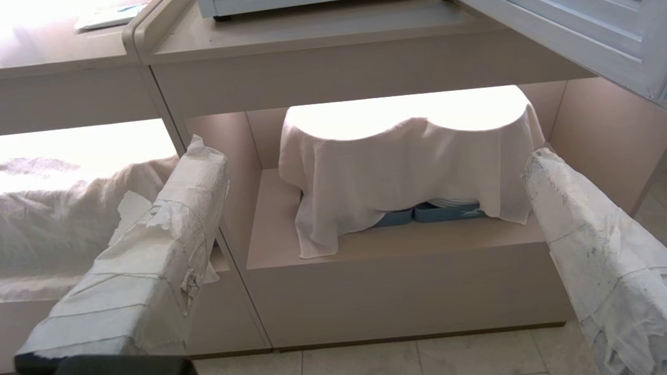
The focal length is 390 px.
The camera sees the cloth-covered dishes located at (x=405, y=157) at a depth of 812 millimetres.
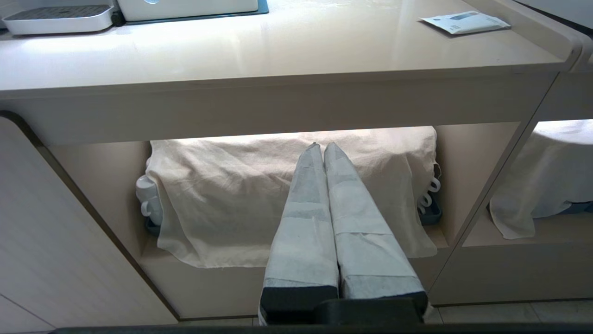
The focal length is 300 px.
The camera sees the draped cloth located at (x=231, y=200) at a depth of 762 millimetres.
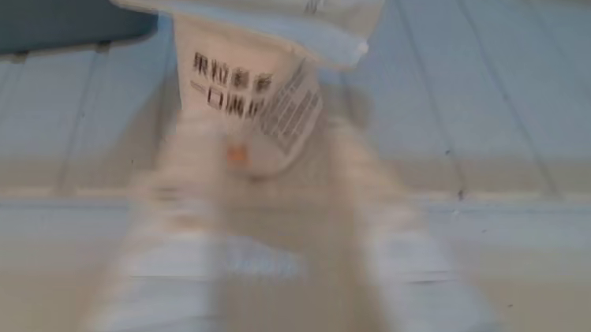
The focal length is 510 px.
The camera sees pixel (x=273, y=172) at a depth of 173 millimetres.
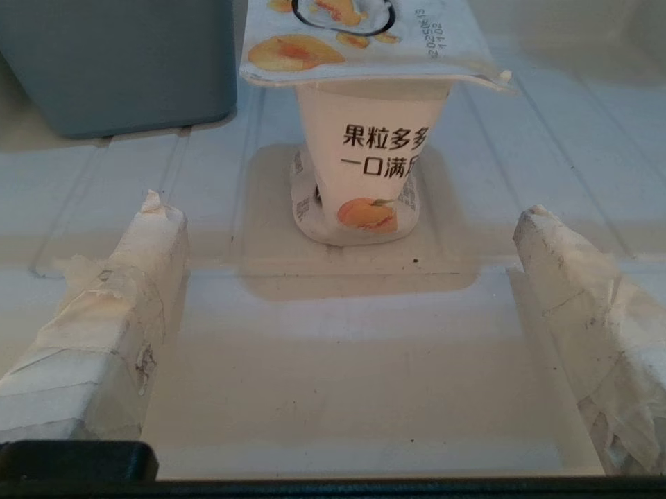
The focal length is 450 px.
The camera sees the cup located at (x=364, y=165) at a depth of 136 millimetres.
